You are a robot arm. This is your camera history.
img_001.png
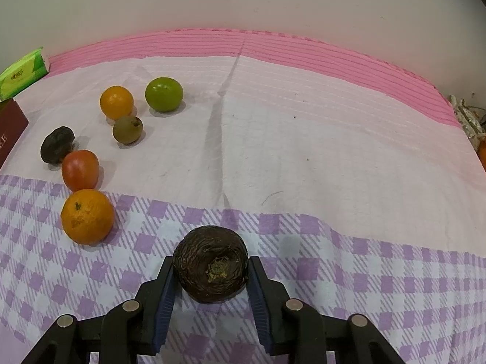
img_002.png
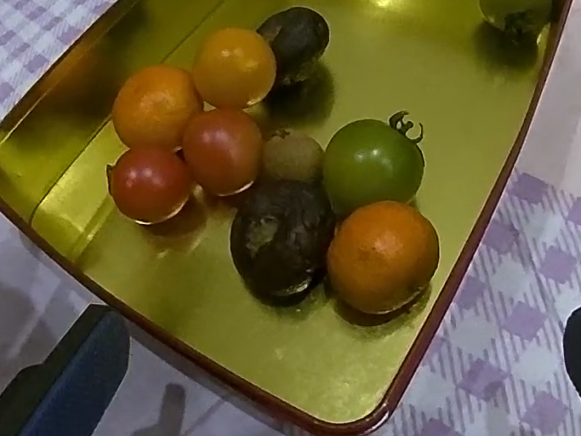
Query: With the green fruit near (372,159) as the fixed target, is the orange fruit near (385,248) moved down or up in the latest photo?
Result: Up.
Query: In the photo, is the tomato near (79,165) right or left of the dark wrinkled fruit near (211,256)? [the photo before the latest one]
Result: Left.
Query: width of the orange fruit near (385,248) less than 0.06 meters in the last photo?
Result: Yes.
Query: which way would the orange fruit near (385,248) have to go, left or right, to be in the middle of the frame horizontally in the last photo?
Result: Left.
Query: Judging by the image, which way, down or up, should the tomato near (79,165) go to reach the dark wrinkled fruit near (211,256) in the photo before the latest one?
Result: Down.
